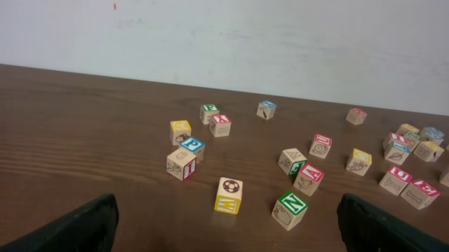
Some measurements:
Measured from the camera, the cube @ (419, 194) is 337 mm away.
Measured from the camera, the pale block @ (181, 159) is 313 mm away.
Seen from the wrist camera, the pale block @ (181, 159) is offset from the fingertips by 61 mm to the left.
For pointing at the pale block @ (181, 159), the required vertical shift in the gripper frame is down.
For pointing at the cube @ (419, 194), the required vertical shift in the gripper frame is down.
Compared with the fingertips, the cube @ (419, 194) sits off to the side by 290 mm to the right.
